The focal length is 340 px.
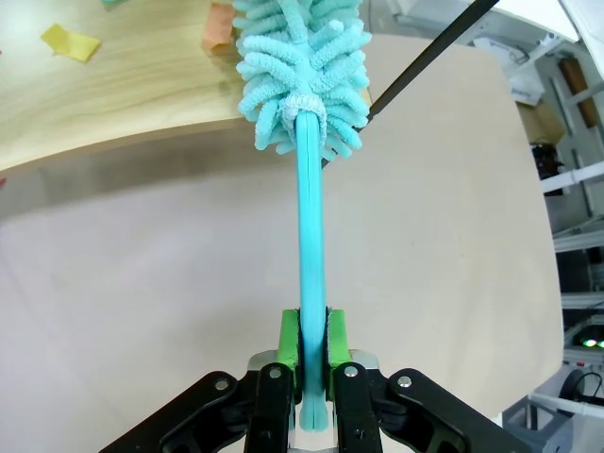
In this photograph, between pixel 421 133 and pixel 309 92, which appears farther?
pixel 421 133

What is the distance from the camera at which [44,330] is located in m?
0.285

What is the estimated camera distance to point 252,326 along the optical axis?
0.349 m

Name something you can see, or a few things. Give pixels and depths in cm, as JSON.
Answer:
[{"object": "shelf", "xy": [124, 94], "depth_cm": 18.6}, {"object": "teal duster", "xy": [302, 57], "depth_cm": 14.0}]

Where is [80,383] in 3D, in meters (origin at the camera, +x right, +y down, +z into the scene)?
(-0.244, 0.164, 0.289)

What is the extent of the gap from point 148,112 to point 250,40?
0.091m

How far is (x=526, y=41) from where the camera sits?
1.396m

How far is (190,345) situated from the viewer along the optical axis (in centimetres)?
32.9

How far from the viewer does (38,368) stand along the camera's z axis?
275 millimetres

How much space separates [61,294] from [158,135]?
235 millimetres

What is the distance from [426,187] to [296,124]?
0.329 metres

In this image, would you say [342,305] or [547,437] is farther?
[547,437]

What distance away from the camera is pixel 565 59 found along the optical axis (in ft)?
6.732

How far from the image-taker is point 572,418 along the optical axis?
1.086 m

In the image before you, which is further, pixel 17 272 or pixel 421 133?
pixel 421 133

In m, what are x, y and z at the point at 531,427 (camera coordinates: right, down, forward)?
(1.176, 1.017, 1.292)

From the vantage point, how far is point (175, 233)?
13.37 inches

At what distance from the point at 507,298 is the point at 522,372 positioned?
0.446 feet
